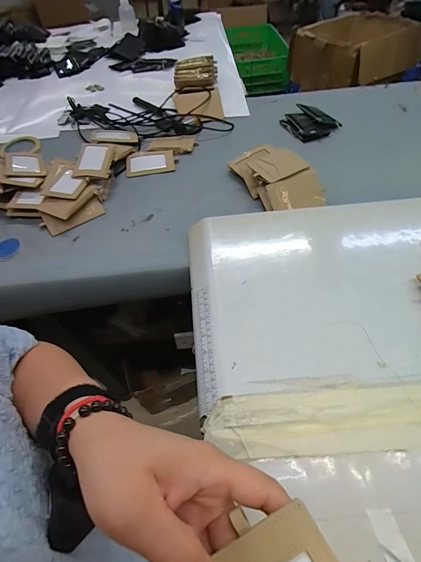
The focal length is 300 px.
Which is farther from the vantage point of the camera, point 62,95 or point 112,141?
point 62,95

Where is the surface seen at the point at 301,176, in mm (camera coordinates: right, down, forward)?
(176, -201, 587)

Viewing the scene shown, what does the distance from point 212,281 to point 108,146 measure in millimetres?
442

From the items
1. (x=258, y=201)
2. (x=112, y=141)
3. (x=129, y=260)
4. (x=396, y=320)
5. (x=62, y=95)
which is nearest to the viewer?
(x=396, y=320)

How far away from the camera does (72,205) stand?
1.917ft

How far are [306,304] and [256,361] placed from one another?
11.4 cm

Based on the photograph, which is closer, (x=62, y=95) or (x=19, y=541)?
(x=19, y=541)

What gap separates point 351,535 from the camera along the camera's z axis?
289 millimetres

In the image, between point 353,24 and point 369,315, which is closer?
point 369,315

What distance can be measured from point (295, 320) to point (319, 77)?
1410 mm

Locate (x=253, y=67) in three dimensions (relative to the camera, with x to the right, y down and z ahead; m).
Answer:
(0.271, -1.330, 1.892)

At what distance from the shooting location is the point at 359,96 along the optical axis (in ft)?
2.723

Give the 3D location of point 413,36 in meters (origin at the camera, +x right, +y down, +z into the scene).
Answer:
(0.846, -1.015, 1.263)

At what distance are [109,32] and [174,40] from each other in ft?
1.318

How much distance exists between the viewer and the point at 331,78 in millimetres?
1341

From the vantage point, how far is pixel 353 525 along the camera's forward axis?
29.2cm

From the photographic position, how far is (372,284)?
0.443 meters

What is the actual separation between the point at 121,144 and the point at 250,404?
0.648m

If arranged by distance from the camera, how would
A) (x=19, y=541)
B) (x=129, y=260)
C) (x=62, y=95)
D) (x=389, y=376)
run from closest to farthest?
(x=19, y=541), (x=389, y=376), (x=129, y=260), (x=62, y=95)

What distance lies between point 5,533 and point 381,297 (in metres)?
0.459

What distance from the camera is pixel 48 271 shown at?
52.4 cm

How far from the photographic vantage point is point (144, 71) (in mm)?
1033

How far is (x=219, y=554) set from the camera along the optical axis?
16.3 cm
